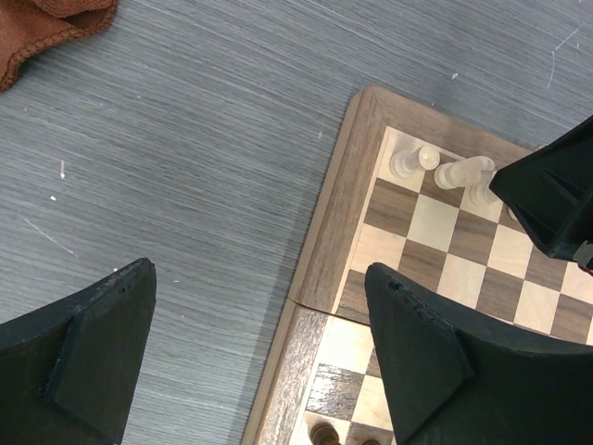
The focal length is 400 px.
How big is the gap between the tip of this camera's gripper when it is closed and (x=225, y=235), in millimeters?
108

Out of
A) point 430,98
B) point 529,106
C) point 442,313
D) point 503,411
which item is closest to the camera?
point 503,411

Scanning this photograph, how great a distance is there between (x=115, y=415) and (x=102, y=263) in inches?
5.72

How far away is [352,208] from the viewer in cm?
24.7

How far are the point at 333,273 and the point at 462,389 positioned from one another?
165mm

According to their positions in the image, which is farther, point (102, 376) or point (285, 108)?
point (285, 108)

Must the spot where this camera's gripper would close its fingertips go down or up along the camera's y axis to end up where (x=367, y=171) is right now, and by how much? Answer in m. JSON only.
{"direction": "up", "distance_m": 0.050}

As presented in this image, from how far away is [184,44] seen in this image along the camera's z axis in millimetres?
247

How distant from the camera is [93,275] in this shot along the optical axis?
23.0 cm

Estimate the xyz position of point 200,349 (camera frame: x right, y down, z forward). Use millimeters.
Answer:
(-60, 79, 246)

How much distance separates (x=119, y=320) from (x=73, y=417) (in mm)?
30

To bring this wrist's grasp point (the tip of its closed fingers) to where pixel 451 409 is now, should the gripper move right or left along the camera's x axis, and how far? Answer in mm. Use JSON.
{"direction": "right", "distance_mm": 45}

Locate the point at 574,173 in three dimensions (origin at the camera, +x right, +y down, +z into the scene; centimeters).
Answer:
(12.4, -2.2, 18.8)

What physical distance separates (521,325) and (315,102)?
7.98 inches

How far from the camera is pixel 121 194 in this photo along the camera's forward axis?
23.5 centimetres

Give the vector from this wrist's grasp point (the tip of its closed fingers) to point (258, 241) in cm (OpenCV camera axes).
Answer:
(-1.1, -0.7, 10.9)

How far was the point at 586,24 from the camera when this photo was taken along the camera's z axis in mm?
329

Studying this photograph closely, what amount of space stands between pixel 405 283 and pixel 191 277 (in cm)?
16.1

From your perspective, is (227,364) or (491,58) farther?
(491,58)

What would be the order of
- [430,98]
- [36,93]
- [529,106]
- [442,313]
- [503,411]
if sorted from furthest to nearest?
1. [529,106]
2. [430,98]
3. [36,93]
4. [442,313]
5. [503,411]

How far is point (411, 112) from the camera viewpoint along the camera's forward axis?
26.0cm

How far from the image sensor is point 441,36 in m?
0.295

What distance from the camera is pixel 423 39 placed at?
0.291m

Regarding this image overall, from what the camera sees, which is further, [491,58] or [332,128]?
[491,58]

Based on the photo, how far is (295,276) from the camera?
25.5cm

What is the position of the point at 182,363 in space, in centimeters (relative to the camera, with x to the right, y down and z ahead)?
(-7.1, 8.8, 24.3)

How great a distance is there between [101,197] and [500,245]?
25.7 centimetres
